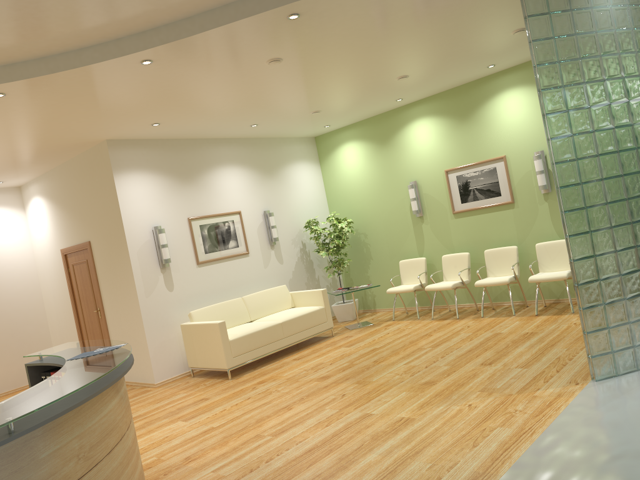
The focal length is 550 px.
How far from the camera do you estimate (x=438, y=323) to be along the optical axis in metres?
7.93

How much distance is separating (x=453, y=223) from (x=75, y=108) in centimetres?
557

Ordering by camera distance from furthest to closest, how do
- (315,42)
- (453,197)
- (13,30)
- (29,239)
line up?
1. (29,239)
2. (453,197)
3. (315,42)
4. (13,30)

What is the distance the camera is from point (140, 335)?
7.45 metres

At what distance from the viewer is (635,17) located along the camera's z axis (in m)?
4.70

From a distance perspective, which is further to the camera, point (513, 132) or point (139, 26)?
point (513, 132)

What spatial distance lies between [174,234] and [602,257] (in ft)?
18.1

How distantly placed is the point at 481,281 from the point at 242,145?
4302mm

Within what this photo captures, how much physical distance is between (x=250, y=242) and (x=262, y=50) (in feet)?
13.9

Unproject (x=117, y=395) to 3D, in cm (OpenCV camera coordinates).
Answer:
(-113, 87, 311)

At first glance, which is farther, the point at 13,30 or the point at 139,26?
the point at 139,26

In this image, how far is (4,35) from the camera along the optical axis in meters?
4.11

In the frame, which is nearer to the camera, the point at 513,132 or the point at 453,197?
the point at 513,132

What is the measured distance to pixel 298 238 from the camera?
9673 millimetres

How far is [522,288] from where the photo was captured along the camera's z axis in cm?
807

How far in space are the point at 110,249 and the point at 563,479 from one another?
250 inches

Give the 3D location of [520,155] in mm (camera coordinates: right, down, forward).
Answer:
(2826, -1186, 7819)

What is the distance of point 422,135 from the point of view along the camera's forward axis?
8807mm

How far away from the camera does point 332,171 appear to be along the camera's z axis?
1015 centimetres

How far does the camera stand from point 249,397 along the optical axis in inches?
237

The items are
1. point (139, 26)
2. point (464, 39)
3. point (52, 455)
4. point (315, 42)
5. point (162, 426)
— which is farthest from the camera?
point (464, 39)

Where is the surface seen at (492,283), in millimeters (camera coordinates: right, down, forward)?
(2362, 594, 7575)

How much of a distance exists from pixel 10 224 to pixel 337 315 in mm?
5723
